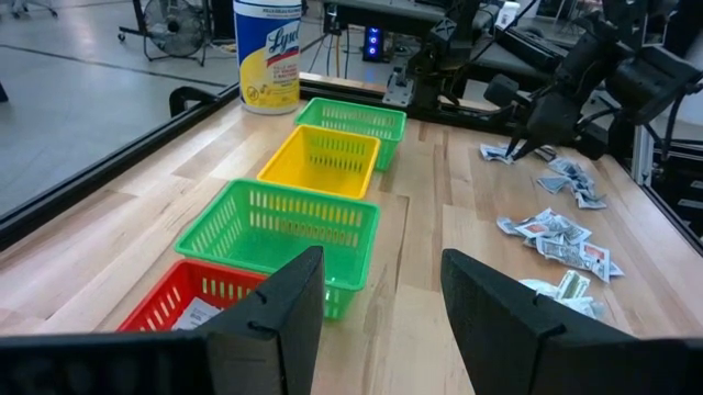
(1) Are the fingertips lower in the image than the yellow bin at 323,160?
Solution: Yes.
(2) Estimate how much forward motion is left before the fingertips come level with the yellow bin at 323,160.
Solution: Roughly 0.393 metres ahead of the tips.
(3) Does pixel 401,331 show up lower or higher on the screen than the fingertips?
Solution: In the image, pixel 401,331 appears lower than the fingertips.
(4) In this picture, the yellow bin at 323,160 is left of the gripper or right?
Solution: Confirmed: left.
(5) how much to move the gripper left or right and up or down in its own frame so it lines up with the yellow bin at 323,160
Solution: Shift 0.055 metres to the left and 0.062 metres down.
